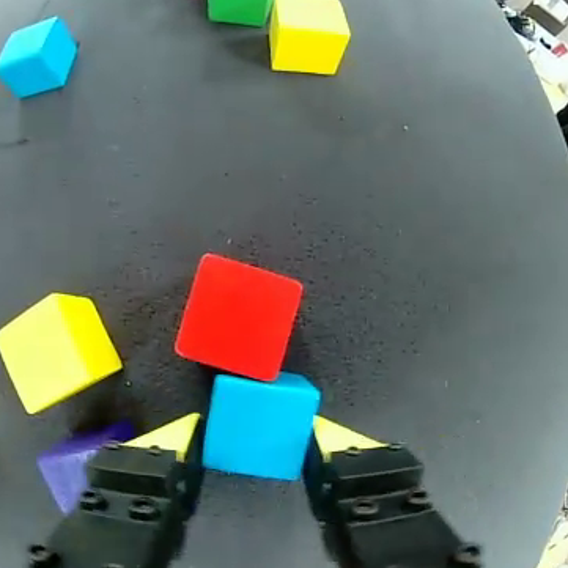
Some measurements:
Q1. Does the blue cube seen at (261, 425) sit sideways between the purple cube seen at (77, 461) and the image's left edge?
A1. no

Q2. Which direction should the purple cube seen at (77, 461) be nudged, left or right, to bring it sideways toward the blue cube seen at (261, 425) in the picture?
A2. right

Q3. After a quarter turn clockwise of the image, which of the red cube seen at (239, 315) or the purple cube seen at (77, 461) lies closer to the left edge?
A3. the purple cube

